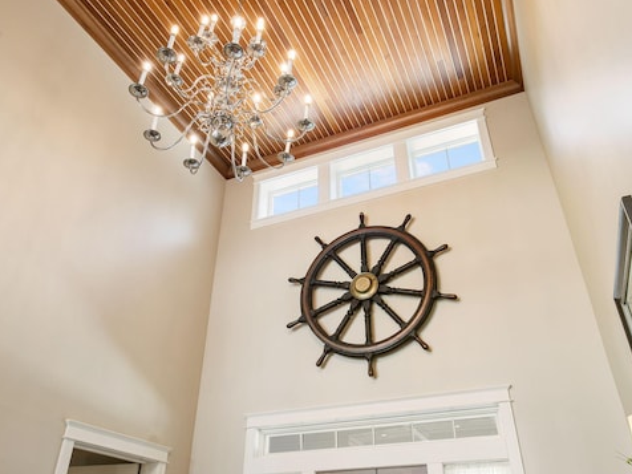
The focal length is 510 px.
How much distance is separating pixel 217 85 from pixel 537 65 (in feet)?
7.20

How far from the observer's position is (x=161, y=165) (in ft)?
15.5

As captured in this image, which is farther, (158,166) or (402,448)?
(158,166)

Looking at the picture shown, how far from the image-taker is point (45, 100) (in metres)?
3.59

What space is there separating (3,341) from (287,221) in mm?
2820

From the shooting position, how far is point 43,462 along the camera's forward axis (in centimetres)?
307

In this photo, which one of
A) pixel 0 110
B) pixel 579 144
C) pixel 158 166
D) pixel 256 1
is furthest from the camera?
pixel 158 166

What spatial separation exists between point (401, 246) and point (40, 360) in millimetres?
2915

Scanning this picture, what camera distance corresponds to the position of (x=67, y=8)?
12.8 ft

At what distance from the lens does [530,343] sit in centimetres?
373

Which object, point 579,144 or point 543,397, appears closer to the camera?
point 579,144

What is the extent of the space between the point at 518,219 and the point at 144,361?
325cm

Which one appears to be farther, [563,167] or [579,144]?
[563,167]

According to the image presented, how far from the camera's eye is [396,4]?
398 centimetres

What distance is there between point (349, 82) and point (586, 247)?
2.53m

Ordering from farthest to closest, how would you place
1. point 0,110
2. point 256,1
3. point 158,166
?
point 158,166 > point 256,1 > point 0,110

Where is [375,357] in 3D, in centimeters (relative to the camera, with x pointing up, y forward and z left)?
(-97, 411, -48)

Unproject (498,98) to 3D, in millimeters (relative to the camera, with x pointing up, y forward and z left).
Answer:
(1313, 4844, -1734)

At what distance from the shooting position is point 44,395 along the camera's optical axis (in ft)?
10.4

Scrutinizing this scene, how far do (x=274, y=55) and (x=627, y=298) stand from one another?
3.31 meters

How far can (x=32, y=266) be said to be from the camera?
10.7ft

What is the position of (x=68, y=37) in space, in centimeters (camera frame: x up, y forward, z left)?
(152, 390, 190)

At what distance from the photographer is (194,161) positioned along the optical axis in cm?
307
